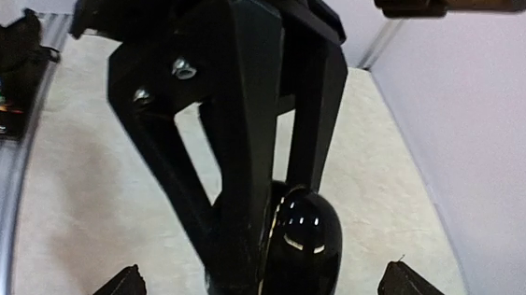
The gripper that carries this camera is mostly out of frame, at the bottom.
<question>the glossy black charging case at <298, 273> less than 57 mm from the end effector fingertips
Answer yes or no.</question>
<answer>Yes</answer>
